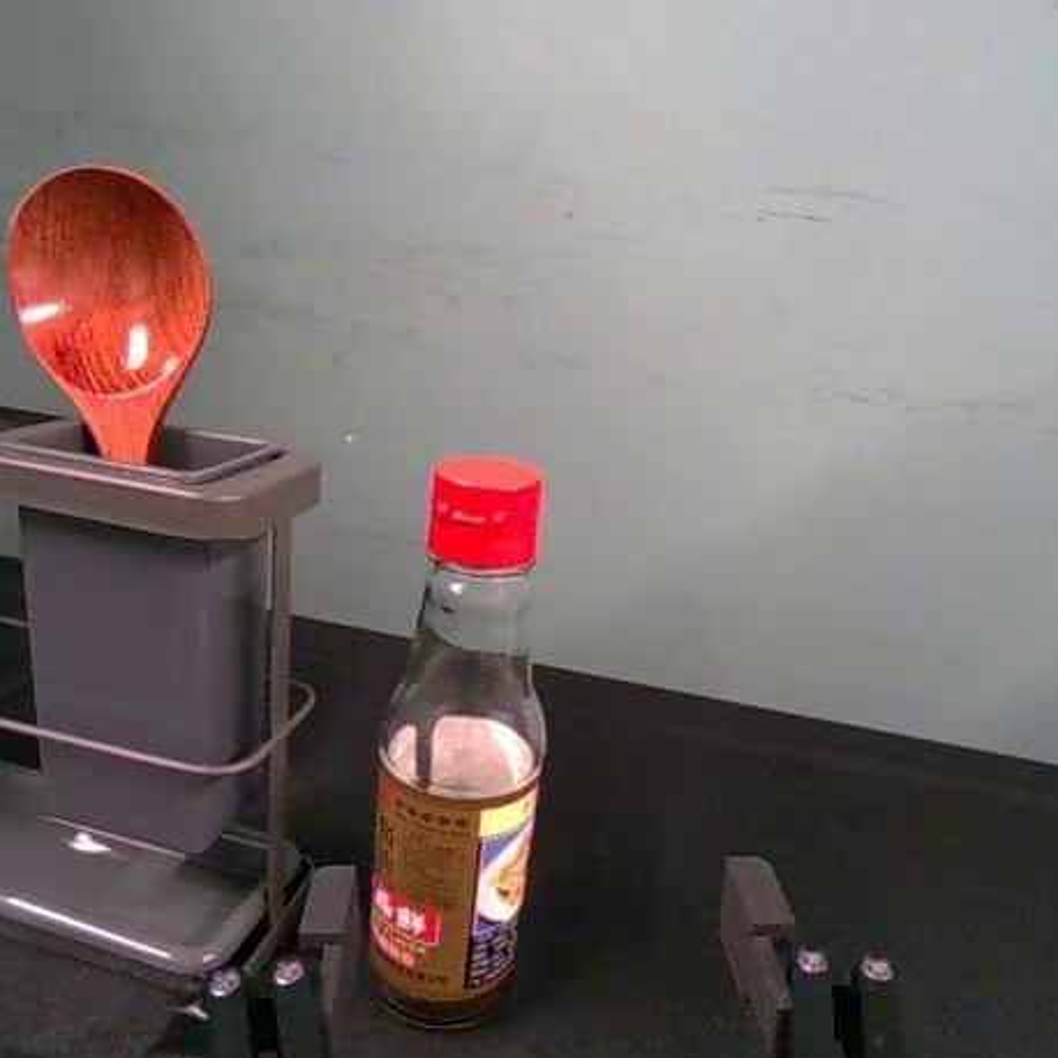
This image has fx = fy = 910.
[INFO] the soy sauce bottle width (real): 5 cm
[INFO] camera range to the soy sauce bottle: 24 cm
